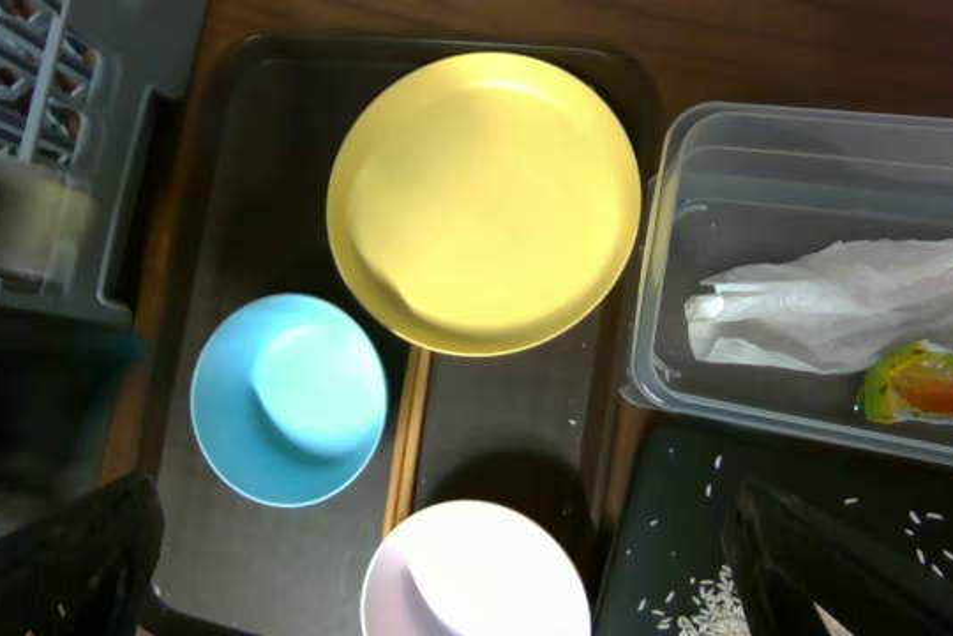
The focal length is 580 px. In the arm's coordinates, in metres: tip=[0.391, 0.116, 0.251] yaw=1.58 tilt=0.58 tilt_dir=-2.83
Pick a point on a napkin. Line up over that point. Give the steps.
Napkin: pixel (856, 301)
Spot straight below the gripper: (520, 426)
Error right in the picture: about 0.175 m
Error up in the picture: about 0.068 m
Picture right, in the arm's axes = (cos(yaw), sin(yaw)) = (cos(1.58), sin(1.58)) = (-0.009, 1.000)
Picture up, in the arm's axes = (-sin(yaw), cos(yaw)) = (-1.000, -0.009)
Move = error right * picture right + error up * picture up = 0.175 * (-0.009, 1.000) + 0.068 * (-1.000, -0.009) = (-0.070, 0.174) m
Goal = tip + move = (0.391, 0.116) + (-0.070, 0.174) = (0.321, 0.290) m
Distance to move = sqrt((-0.070)^2 + 0.174^2) = 0.188 m
Lined up already (within 0.02 m)? 0.188 >= 0.02, so no
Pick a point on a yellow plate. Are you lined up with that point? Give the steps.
Yellow plate: pixel (486, 200)
Spot straight below the gripper: (520, 426)
Error right in the picture: about -0.020 m
Error up in the picture: about 0.138 m
Picture right, in the arm's axes = (cos(yaw), sin(yaw)) = (cos(1.58), sin(1.58)) = (-0.009, 1.000)
Picture up, in the arm's axes = (-sin(yaw), cos(yaw)) = (-1.000, -0.009)
Move = error right * picture right + error up * picture up = -0.020 * (-0.009, 1.000) + 0.138 * (-1.000, -0.009) = (-0.138, -0.021) m
Goal = tip + move = (0.391, 0.116) + (-0.138, -0.021) = (0.253, 0.095) m
Distance to move = sqrt((-0.138)^2 + (-0.021)^2) = 0.140 m
Lined up (within 0.02 m)? 0.140 >= 0.02, so no
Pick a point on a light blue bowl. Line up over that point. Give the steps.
Light blue bowl: pixel (292, 398)
Spot straight below the gripper: (520, 426)
Error right in the picture: about -0.146 m
Error up in the picture: about 0.014 m
Picture right, in the arm's axes = (cos(yaw), sin(yaw)) = (cos(1.58), sin(1.58)) = (-0.009, 1.000)
Picture up, in the arm's axes = (-sin(yaw), cos(yaw)) = (-1.000, -0.009)
Move = error right * picture right + error up * picture up = -0.146 * (-0.009, 1.000) + 0.014 * (-1.000, -0.009) = (-0.013, -0.146) m
Goal = tip + move = (0.391, 0.116) + (-0.013, -0.146) = (0.378, -0.030) m
Distance to move = sqrt((-0.013)^2 + (-0.146)^2) = 0.147 m
Lined up already (within 0.02 m)? 0.147 >= 0.02, so no
